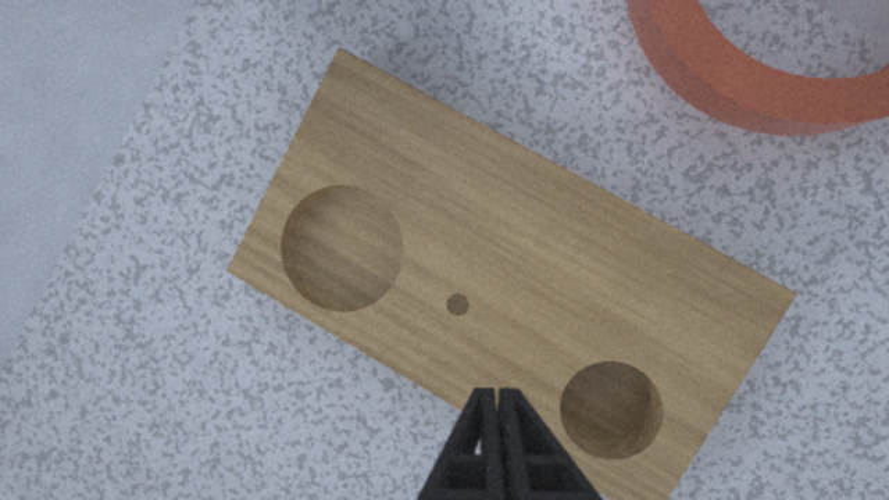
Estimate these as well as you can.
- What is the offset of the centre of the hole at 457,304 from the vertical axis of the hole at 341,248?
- 1.5 inches
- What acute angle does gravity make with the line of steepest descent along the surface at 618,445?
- 0°
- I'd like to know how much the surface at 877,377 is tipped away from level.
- 0°
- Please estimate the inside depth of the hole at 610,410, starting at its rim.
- 0.7 inches
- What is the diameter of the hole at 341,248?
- 1.5 inches
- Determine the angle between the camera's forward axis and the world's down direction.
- 9°
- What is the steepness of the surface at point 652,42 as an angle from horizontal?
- 90°
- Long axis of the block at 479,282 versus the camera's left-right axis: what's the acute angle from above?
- 29°
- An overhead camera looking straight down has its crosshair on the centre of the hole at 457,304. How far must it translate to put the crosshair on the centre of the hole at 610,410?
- 2.1 inches
